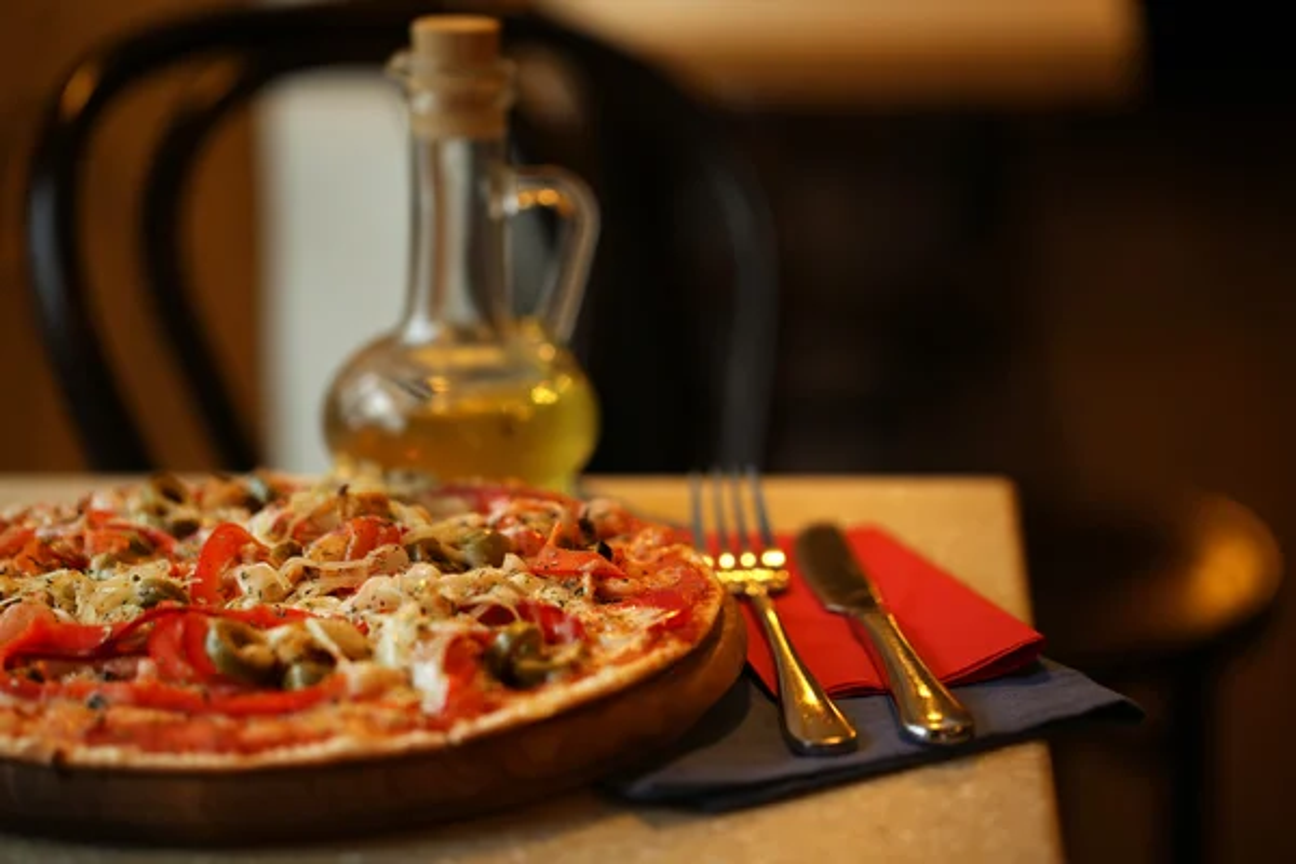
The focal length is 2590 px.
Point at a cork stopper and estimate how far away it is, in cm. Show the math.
Position in the image: (459, 76)
Edge pixels: (446, 16), (469, 137)
Size in the image = sqrt((469 - 446)^2 + (137 - 16)^2) = 123 px
Actual size: about 4.2 cm
Distance from the camera = focal length * actual size / size in the image = 2590 * 4.2 / 123 = 88.4 cm
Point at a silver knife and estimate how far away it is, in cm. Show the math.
Position in the image: (884, 638)
Edge pixels: (806, 530), (953, 741)
Size in the image = sqrt((953 - 806)^2 + (741 - 530)^2) = 257 px
Actual size: about 7.3 cm
Distance from the camera = focal length * actual size / size in the image = 2590 * 7.3 / 257 = 73.6 cm
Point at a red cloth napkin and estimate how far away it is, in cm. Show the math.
Position in the image: (919, 612)
Edge pixels: (748, 618), (1042, 638)
Size in the image = sqrt((1042 - 748)^2 + (638 - 618)^2) = 295 px
Actual size: about 8.6 cm
Distance from the camera = focal length * actual size / size in the image = 2590 * 8.6 / 295 = 75.5 cm
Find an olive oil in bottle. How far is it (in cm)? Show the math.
Position in the image: (463, 301)
Edge pixels: (471, 20), (471, 474)
Size in the image = 474 - 20 = 454 px
Actual size: about 16.0 cm
Distance from the camera = focal length * actual size / size in the image = 2590 * 16.0 / 454 = 91.3 cm
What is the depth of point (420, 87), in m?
0.892
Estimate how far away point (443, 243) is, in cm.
92.7
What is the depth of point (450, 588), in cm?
70.0
